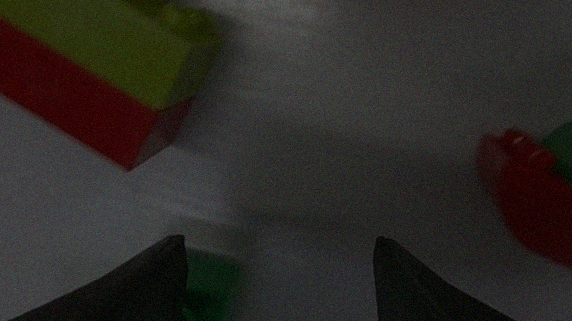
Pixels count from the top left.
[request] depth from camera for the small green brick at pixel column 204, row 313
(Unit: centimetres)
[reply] 16.1
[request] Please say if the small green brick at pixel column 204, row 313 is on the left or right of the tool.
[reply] left
